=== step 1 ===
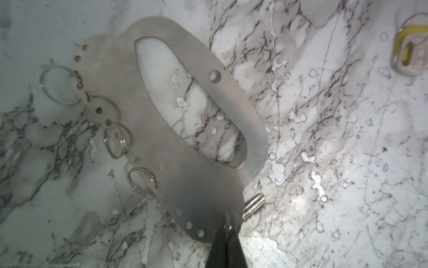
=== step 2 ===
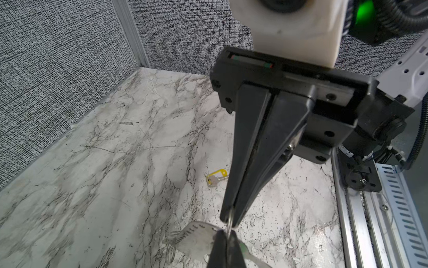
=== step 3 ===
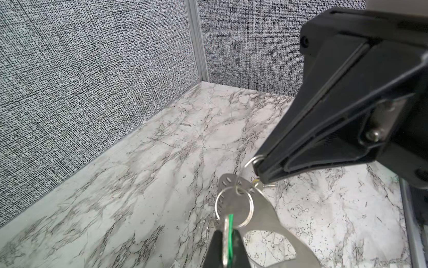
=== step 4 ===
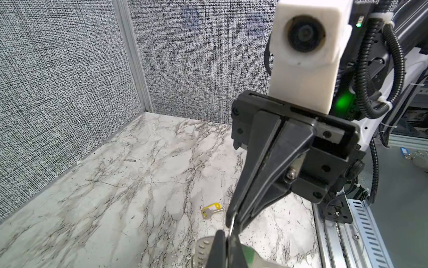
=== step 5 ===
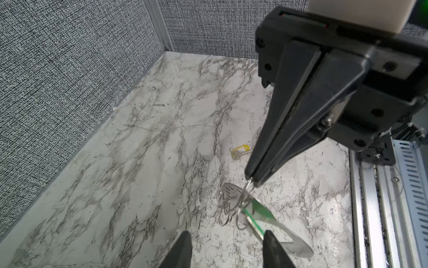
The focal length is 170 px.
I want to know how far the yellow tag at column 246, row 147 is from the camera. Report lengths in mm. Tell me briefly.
Roughly 436 millimetres from the viewpoint.
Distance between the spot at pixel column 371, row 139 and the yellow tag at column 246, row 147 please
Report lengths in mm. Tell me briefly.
Approximately 326 millimetres.
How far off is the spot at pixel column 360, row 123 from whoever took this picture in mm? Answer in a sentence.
It's roughly 117 millimetres from the lens.
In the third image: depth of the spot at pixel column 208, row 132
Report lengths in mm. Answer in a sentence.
I'd estimate 537 millimetres.
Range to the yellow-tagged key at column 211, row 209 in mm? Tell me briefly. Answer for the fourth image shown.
Close to 419 millimetres.
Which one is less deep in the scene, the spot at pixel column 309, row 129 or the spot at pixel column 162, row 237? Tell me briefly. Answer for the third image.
Going with the spot at pixel column 309, row 129.
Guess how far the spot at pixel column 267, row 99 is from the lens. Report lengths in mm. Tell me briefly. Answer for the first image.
Roughly 118 millimetres from the viewpoint.
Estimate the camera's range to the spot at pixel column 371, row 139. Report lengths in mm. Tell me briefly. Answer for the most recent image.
Maybe 113 millimetres.
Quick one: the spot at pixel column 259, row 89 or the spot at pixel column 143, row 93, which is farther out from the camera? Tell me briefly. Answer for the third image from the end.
the spot at pixel column 259, row 89
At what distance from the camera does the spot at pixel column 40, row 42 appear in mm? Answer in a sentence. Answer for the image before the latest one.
I'd say 499 millimetres.
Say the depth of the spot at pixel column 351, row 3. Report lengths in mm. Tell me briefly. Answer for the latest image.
Estimated at 96 millimetres.
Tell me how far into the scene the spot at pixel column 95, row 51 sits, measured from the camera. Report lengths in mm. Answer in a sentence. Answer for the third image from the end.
It's about 513 millimetres away.
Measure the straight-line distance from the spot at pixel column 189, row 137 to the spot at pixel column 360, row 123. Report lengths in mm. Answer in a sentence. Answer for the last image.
I get 411 millimetres.
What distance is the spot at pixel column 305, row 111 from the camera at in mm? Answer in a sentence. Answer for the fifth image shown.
The camera is 91 millimetres from the spot at pixel column 305, row 111.
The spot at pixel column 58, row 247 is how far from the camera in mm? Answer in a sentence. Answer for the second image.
I'd say 320 millimetres.
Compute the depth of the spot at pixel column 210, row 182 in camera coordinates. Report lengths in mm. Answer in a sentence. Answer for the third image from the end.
It's 398 millimetres away.
